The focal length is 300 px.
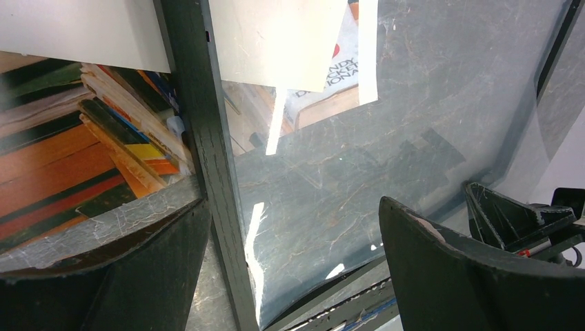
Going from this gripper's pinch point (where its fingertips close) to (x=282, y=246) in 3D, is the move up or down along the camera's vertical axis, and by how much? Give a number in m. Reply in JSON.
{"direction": "down", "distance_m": 0.047}

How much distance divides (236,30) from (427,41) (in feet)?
0.516

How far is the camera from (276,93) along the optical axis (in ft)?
0.571

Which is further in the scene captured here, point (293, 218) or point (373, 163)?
point (373, 163)

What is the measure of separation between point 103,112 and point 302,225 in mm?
164

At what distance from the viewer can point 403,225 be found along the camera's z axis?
0.372 ft

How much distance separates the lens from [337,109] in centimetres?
20.8

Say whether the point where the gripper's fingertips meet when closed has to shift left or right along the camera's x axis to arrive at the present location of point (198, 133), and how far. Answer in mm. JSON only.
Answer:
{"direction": "left", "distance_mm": 48}

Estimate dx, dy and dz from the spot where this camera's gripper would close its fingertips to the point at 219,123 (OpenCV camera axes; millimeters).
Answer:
(-38, -41, 5)

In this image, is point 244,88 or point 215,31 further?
point 244,88

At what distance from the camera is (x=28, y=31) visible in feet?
0.345

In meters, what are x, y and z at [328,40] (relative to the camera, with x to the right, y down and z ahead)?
(0.018, -0.075, 0.177)

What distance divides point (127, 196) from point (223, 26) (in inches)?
3.82

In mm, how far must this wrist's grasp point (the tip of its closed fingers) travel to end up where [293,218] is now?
90

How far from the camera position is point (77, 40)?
0.113 meters

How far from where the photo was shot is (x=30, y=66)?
0.109m

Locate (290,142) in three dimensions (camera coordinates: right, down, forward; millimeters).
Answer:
(-5, -16, 198)

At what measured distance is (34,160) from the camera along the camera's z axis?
0.123 metres

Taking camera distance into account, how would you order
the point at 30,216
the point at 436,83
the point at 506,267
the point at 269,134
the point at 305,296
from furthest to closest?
the point at 305,296 > the point at 436,83 > the point at 269,134 > the point at 30,216 > the point at 506,267

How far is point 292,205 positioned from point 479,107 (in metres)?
0.247

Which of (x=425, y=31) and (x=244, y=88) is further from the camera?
(x=425, y=31)

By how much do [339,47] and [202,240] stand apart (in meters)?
0.137

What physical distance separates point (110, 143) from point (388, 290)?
410 millimetres

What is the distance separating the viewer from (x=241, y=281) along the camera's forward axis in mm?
229

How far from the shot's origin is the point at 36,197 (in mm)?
130

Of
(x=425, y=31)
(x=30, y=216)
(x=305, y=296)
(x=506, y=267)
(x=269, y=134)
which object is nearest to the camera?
(x=506, y=267)

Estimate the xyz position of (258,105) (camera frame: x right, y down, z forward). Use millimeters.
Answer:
(-22, -35, 171)
